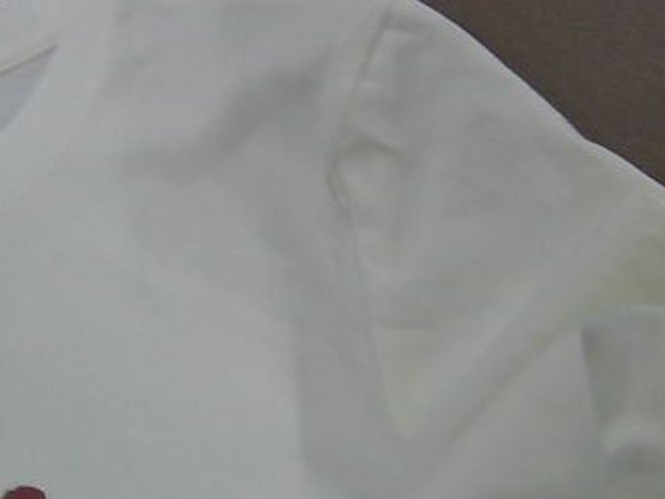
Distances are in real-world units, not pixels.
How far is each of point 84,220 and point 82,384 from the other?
0.06 metres

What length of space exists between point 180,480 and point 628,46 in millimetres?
197

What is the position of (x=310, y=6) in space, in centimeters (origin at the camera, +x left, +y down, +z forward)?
(0.8, -8.3, 31.8)

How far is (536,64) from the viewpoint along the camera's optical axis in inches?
11.60

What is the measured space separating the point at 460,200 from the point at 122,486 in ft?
0.49

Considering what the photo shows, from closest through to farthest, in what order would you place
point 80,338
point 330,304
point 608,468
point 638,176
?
1. point 608,468
2. point 638,176
3. point 330,304
4. point 80,338

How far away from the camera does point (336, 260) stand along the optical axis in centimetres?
30.4

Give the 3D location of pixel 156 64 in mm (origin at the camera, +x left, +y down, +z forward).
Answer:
(64, -68, 333)

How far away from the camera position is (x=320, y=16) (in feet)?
1.04

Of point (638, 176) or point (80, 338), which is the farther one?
point (80, 338)

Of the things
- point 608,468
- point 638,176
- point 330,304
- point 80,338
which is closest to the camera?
point 608,468

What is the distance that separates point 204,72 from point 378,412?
133mm

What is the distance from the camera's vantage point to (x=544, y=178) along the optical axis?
0.950 ft

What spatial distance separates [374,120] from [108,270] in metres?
0.11

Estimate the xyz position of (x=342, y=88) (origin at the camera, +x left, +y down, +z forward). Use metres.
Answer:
(-0.003, -0.054, 0.311)

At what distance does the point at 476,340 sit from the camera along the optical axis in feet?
0.95

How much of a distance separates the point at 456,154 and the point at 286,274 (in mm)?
67

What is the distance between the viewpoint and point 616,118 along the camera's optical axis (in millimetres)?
286

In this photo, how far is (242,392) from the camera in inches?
12.10

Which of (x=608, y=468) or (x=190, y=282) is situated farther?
(x=190, y=282)

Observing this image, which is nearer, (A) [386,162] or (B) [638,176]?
(B) [638,176]

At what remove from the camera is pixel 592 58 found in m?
0.29

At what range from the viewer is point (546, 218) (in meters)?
0.29
